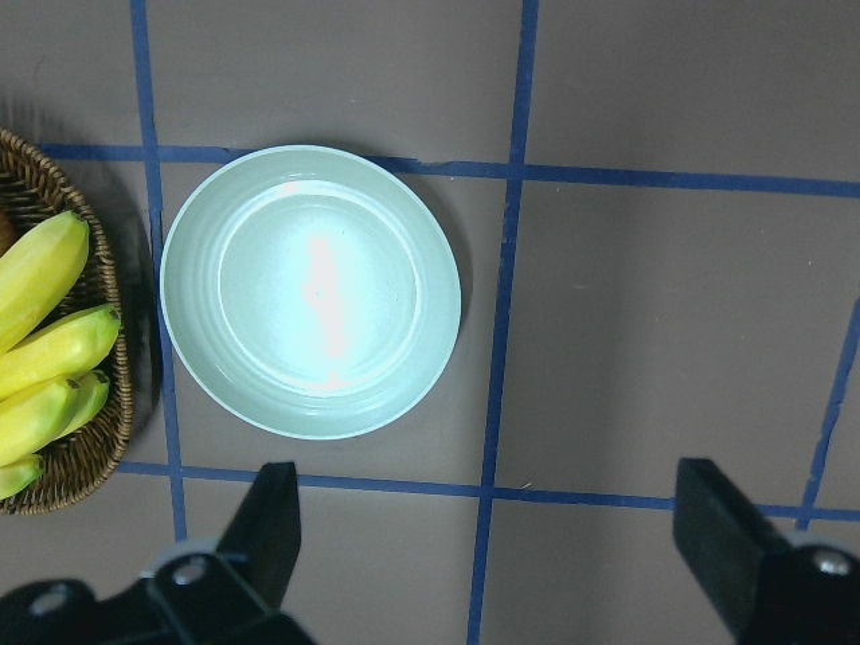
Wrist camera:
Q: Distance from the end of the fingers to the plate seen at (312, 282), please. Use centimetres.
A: roughly 28.8 centimetres
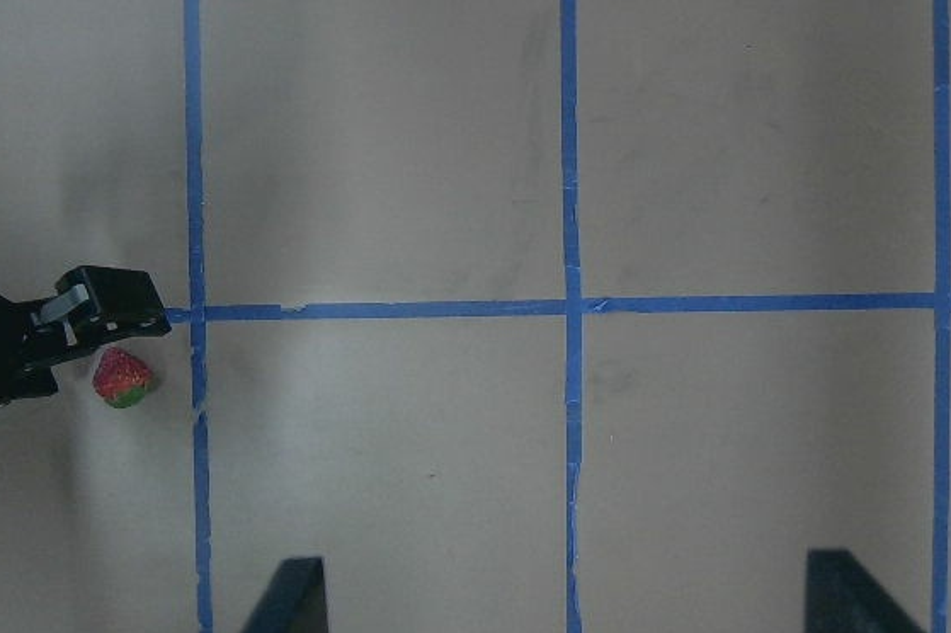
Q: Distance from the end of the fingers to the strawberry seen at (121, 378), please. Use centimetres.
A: roughly 40.7 centimetres
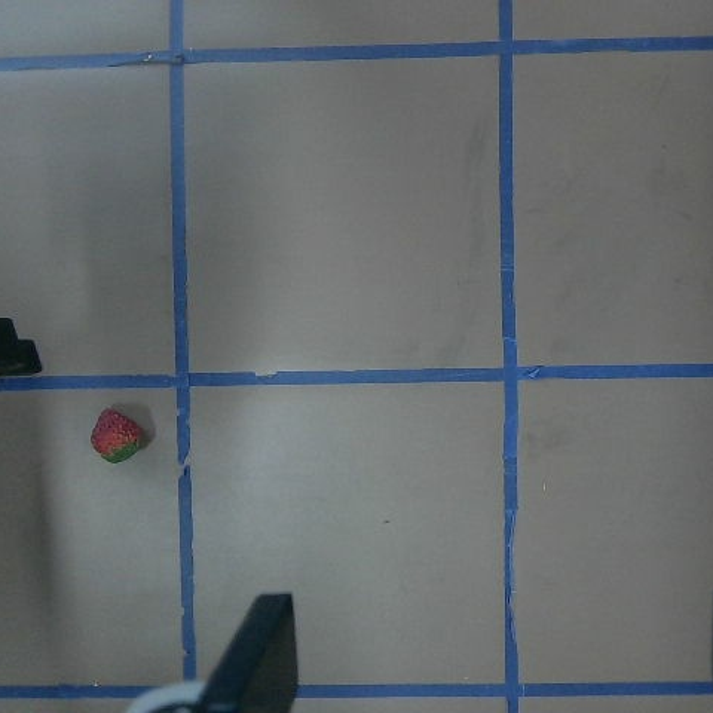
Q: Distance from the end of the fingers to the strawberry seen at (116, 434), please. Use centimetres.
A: roughly 40.8 centimetres
